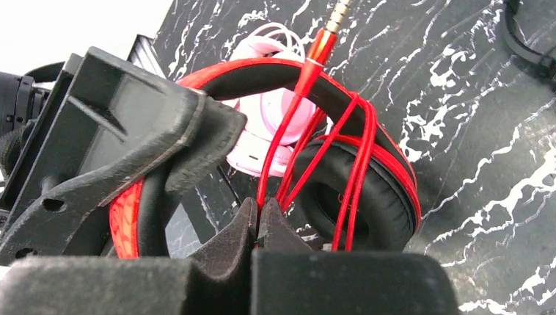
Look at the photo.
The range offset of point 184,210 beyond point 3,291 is 58.6 centimetres.
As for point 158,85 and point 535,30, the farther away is point 535,30.
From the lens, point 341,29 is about 41.7 centimetres away.
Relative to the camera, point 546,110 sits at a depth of 27.5 centimetres.
